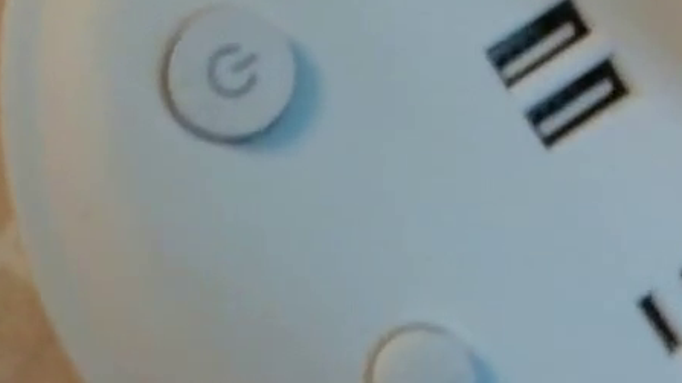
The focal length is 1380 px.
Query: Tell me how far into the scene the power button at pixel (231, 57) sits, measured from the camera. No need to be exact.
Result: Approximately 16 centimetres.
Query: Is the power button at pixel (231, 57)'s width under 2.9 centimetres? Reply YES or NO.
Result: YES
